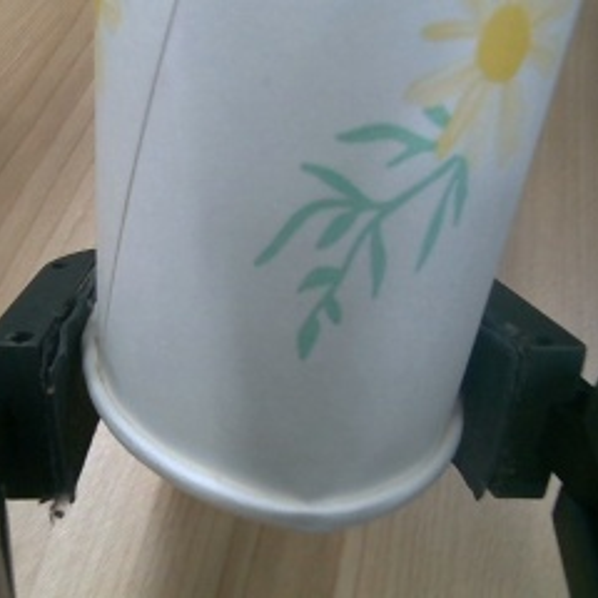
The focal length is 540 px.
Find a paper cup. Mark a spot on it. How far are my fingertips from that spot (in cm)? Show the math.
Where the fingertips would meet: pixel (272, 308), depth ~ 11.2 cm
Paper cup: pixel (317, 125), depth ~ 5.3 cm
Forward = object depth - fingertip depth = 5.3 - 11.2 = -5.9 cm
Right of the fingertips ~ -0.1 cm
Down from the fingertips ~ -1.9 cm
Straight-line distance = sqrt(forward**2 + right**2 + down**2) = sqrt((-5.9)**2 + (-0.1)**2 + (-1.9)**2) = 6.2 cm
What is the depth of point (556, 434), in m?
0.074
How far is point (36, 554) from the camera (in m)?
0.125
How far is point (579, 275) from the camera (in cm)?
16.0
